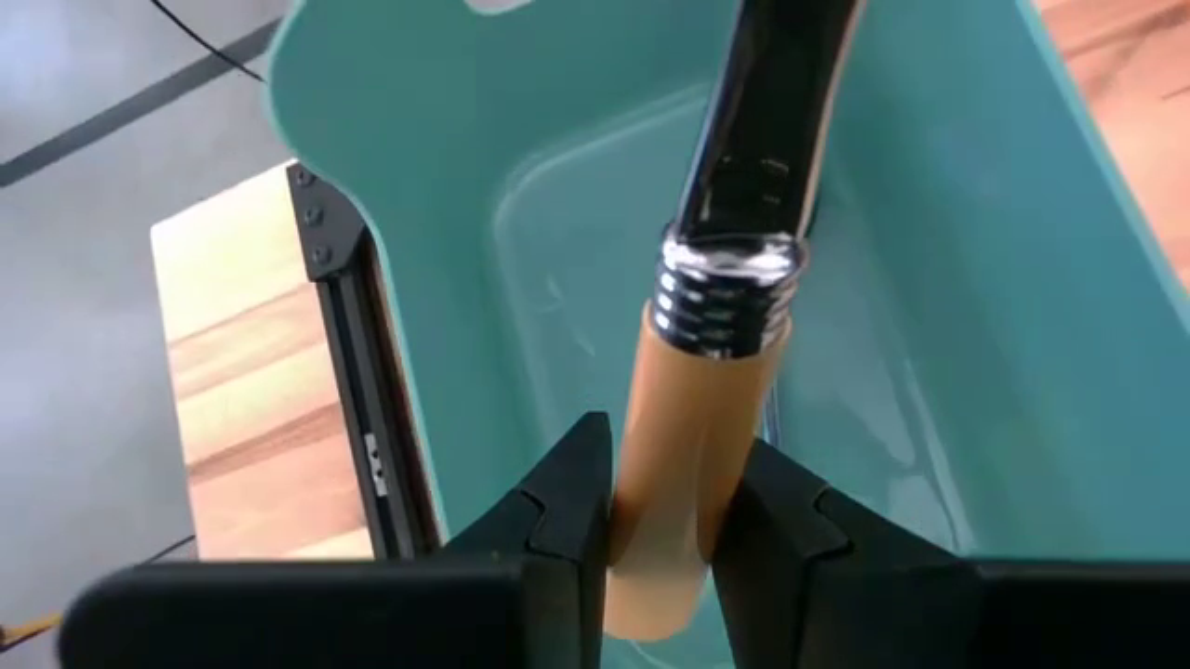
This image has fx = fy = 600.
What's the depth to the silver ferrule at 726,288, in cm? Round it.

6

